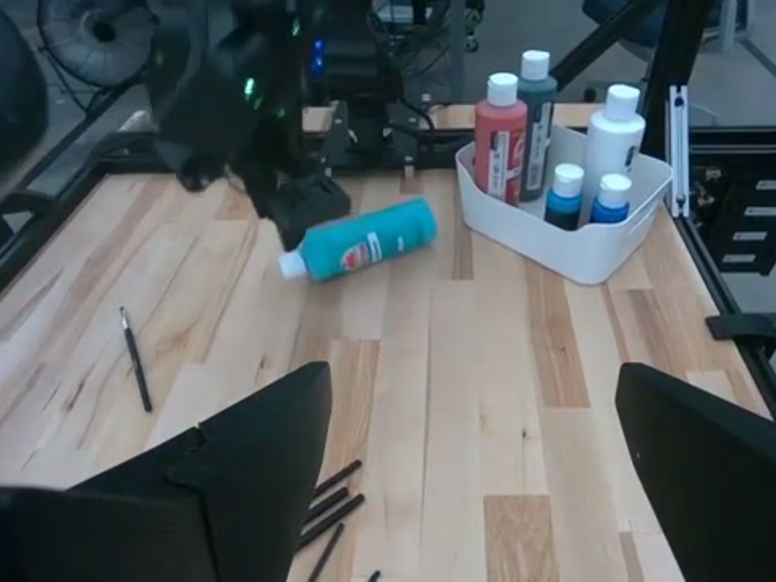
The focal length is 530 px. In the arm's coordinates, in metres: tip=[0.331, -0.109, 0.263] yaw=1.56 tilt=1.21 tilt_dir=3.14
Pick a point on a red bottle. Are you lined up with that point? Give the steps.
Red bottle: pixel (501, 112)
Going straight down, the gripper lands: below the image
Error right in the image ≈ 0.048 m
Error up in the image ≈ 0.421 m
Image right, in the arm's axes = (cos(yaw), sin(yaw)) = (cos(1.56), sin(1.56)) = (0.011, 1.000)
Image up, in the arm's axes = (-sin(yaw), cos(yaw)) = (-1.000, 0.011)
Move = error right * image right + error up * image up = 0.048 * (0.011, 1.000) + 0.421 * (-1.000, 0.011) = (-0.420, 0.053) m
New position = tip + move = (0.331, -0.109) + (-0.420, 0.053) = (-0.089, -0.056) m
Distance to move = sqrt((-0.420)^2 + 0.053^2) = 0.423 m
Lined up (within 0.02 m)? 0.423 >= 0.02, so no
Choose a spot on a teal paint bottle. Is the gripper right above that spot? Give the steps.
Teal paint bottle: pixel (350, 243)
Going straight down, the gripper lands: below the image
Error right in the image ≈ -0.104 m
Error up in the image ≈ 0.361 m
Image right, in the arm's axes = (cos(yaw), sin(yaw)) = (cos(1.56), sin(1.56)) = (0.011, 1.000)
Image up, in the arm's axes = (-sin(yaw), cos(yaw)) = (-1.000, 0.011)
Move = error right * image right + error up * image up = -0.104 * (0.011, 1.000) + 0.361 * (-1.000, 0.011) = (-0.362, -0.100) m
New position = tip + move = (0.331, -0.109) + (-0.362, -0.100) = (-0.031, -0.209) m
Distance to move = sqrt((-0.362)^2 + (-0.100)^2) = 0.376 m
Lined up (within 0.02 m)? 0.376 >= 0.02, so no
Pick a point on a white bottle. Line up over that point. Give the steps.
White bottle: pixel (613, 134)
Going straight down, the gripper lands: below the image
Error right in the image ≈ 0.144 m
Error up in the image ≈ 0.377 m
Image right, in the arm's axes = (cos(yaw), sin(yaw)) = (cos(1.56), sin(1.56)) = (0.011, 1.000)
Image up, in the arm's axes = (-sin(yaw), cos(yaw)) = (-1.000, 0.011)
Move = error right * image right + error up * image up = 0.144 * (0.011, 1.000) + 0.377 * (-1.000, 0.011) = (-0.375, 0.148) m
New position = tip + move = (0.331, -0.109) + (-0.375, 0.148) = (-0.044, 0.039) m
Distance to move = sqrt((-0.375)^2 + 0.148^2) = 0.403 m
Lined up before moving (within 0.02 m)? 0.403 >= 0.02, so no
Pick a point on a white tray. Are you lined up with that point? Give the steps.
White tray: pixel (584, 253)
Going straight down, the gripper lands: below the image
Error right in the image ≈ 0.122 m
Error up in the image ≈ 0.333 m
Image right, in the arm's axes = (cos(yaw), sin(yaw)) = (cos(1.56), sin(1.56)) = (0.011, 1.000)
Image up, in the arm's axes = (-sin(yaw), cos(yaw)) = (-1.000, 0.011)
Move = error right * image right + error up * image up = 0.122 * (0.011, 1.000) + 0.333 * (-1.000, 0.011) = (-0.332, 0.126) m
New position = tip + move = (0.331, -0.109) + (-0.332, 0.126) = (-0.001, 0.017) m
Distance to move = sqrt((-0.332)^2 + 0.126^2) = 0.355 m
Lined up (within 0.02 m)? 0.355 >= 0.02, so no
